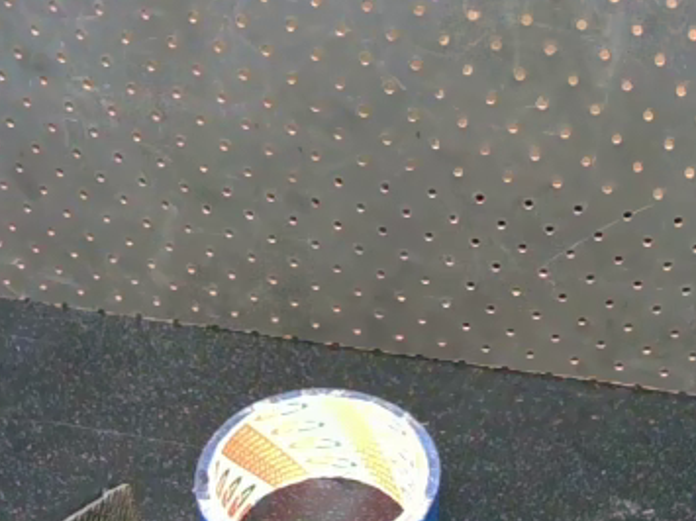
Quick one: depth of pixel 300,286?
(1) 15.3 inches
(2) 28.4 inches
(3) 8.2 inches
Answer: 1
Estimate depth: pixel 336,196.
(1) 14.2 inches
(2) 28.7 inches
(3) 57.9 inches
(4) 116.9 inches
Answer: 1
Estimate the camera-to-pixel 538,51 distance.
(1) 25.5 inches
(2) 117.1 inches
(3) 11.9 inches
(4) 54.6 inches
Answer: 3
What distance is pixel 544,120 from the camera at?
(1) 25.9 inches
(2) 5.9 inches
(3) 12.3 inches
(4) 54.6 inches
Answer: 3
